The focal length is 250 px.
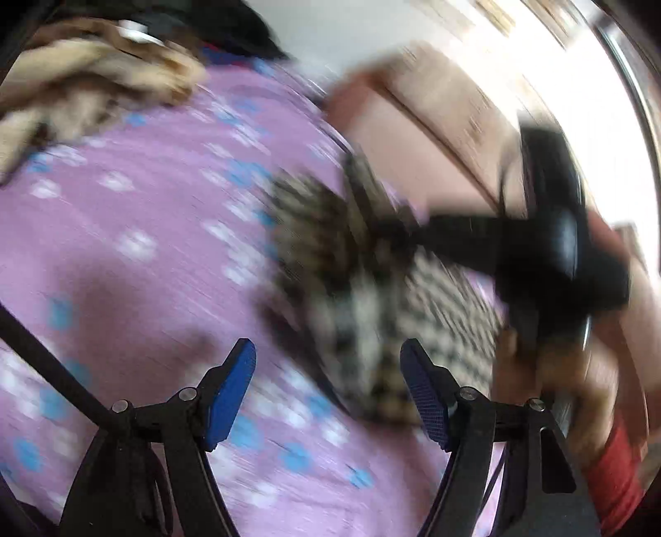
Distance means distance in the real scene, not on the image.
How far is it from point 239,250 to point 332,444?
0.565ft

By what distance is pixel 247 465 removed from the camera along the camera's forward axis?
0.379 feet

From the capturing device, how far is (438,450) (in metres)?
0.201

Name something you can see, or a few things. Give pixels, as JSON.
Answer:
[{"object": "red sleeve", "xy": [616, 475]}]

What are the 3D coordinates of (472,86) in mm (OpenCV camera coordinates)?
(415, -549, 492)

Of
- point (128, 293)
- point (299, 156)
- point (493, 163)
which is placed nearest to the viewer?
point (128, 293)

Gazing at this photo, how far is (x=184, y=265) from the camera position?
168 millimetres

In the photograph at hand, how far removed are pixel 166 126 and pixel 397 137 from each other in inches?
19.29

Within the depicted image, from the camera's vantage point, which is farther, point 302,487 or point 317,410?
point 317,410

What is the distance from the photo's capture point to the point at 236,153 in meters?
0.277

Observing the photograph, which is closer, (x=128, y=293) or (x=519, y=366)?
(x=519, y=366)

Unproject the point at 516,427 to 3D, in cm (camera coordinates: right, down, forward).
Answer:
(6.0, 4.9, 5.4)

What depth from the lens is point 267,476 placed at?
0.117m

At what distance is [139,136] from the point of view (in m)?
0.196

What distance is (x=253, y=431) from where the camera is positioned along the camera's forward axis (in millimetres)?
132

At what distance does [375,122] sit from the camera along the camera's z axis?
0.510 metres

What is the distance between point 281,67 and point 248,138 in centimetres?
39.9

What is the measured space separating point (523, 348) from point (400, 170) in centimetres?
55.0
